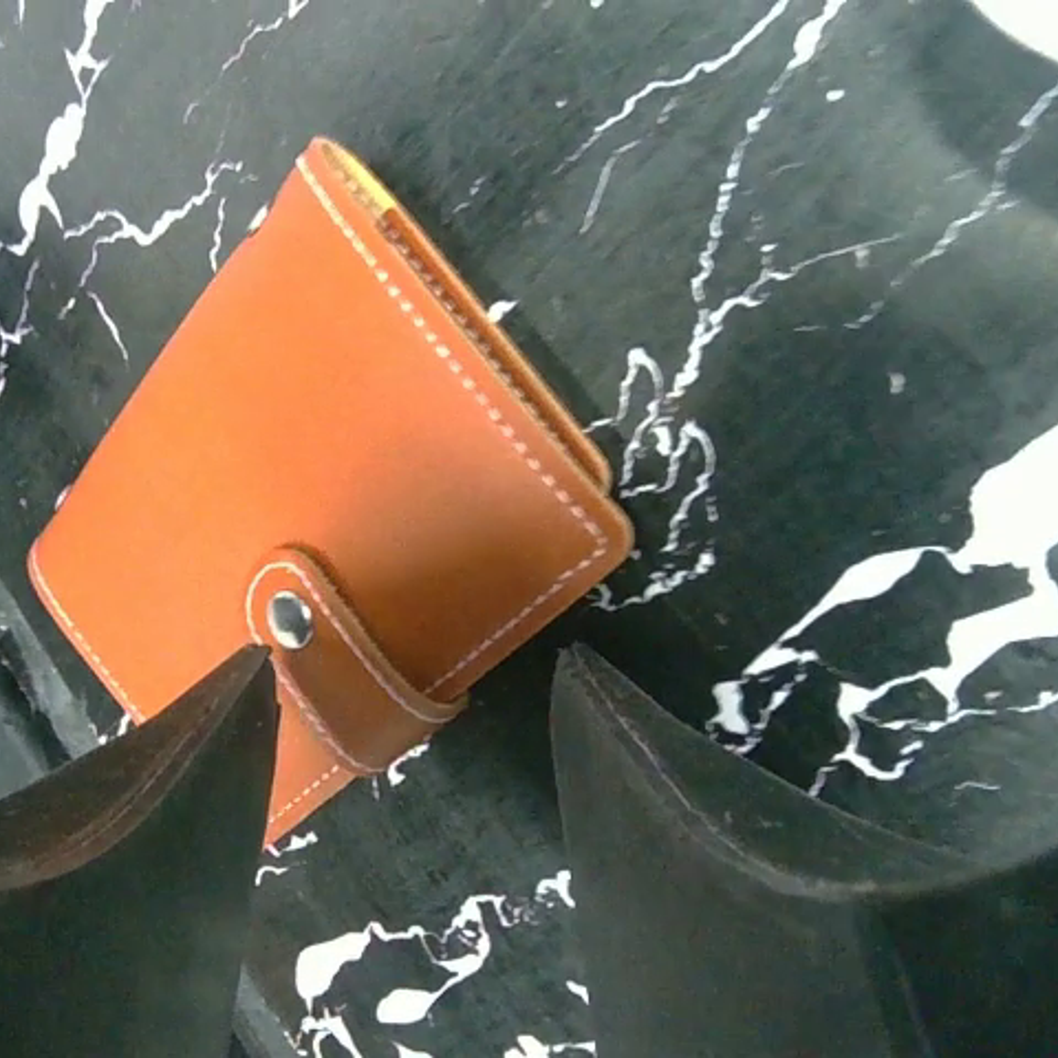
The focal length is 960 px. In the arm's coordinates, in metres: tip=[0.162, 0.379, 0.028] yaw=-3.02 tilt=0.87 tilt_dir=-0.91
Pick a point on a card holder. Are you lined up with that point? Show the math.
Card holder: at (342, 505)
Spot straight below the gripper: (412, 661)
Error right in the image ~ -0.012 m
Error up in the image ~ 0.024 m
Image right, in the arm's axes = (cos(yaw), sin(yaw)) = (cos(-3.02), sin(-3.02)) = (-0.993, -0.121)
Image up, in the arm's axes = (-sin(yaw), cos(yaw)) = (0.121, -0.993)
Move = error right * image right + error up * image up = -0.012 * (-0.993, -0.121) + 0.024 * (0.121, -0.993) = (0.015, -0.022) m
Goal = tip + move = (0.162, 0.379) + (0.015, -0.022) = (0.177, 0.357) m
Length of the move = sqrt(0.015**2 + (-0.022)**2) = 0.027 m
Lined up (within 0.02 m)? 0.027 >= 0.02, so no
